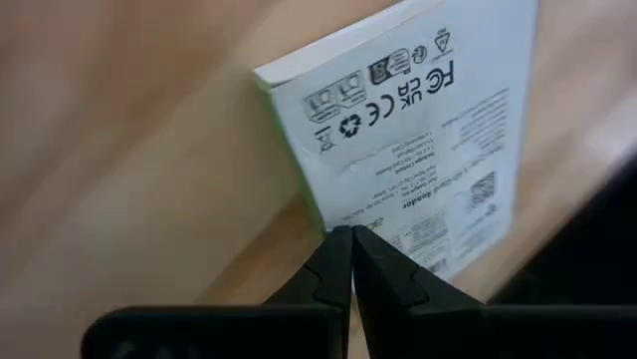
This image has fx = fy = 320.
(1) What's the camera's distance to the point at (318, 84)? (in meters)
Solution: Approx. 0.095 m
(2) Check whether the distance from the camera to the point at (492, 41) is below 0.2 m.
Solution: Yes
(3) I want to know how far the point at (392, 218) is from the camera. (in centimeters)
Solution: Approx. 12.9 cm
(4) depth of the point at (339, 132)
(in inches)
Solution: Approx. 4.1 in
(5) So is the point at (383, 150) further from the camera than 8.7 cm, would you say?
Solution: Yes
